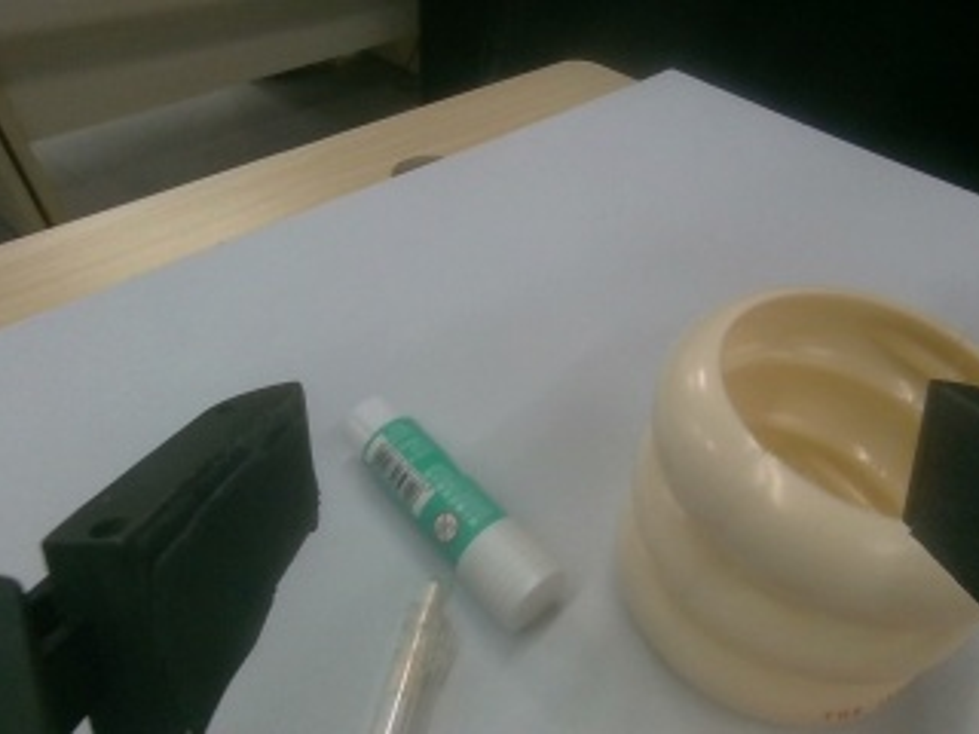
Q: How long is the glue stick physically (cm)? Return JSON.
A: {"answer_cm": 9.7}
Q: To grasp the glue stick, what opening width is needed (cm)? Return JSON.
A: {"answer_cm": 2.3}
